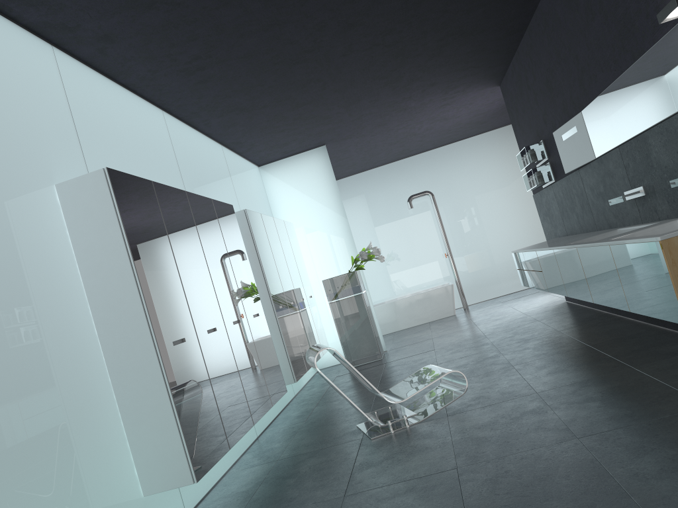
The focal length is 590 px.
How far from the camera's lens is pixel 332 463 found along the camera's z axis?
4700mm

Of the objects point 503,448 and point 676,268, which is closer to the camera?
point 676,268

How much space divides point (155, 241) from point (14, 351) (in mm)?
1422

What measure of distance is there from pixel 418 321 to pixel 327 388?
4936 mm

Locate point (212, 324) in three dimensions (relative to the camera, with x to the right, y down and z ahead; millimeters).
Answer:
(-1081, 492, 5006)

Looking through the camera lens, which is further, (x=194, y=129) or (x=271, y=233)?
(x=271, y=233)

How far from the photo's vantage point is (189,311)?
461 centimetres

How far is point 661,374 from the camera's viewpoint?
4.47m

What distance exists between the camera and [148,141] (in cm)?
588

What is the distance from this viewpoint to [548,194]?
8786mm

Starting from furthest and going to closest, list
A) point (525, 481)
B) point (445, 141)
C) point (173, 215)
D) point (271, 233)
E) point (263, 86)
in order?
point (445, 141), point (271, 233), point (263, 86), point (173, 215), point (525, 481)

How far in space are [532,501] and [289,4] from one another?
425 cm

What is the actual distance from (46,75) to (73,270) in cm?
155

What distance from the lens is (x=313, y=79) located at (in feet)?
23.0

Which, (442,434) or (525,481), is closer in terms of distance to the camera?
(525,481)

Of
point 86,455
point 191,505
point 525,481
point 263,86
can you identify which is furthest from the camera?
point 263,86

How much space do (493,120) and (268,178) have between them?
5.33 meters

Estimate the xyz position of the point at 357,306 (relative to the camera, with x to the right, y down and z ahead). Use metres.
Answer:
(0.30, 0.64, 9.47)

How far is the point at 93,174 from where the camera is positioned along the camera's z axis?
399cm

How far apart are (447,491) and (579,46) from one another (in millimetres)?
4661

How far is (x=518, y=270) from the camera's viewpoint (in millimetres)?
8934

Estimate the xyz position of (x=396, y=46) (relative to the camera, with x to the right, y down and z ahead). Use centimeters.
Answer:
(66, -253, 674)

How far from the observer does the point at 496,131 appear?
13651mm
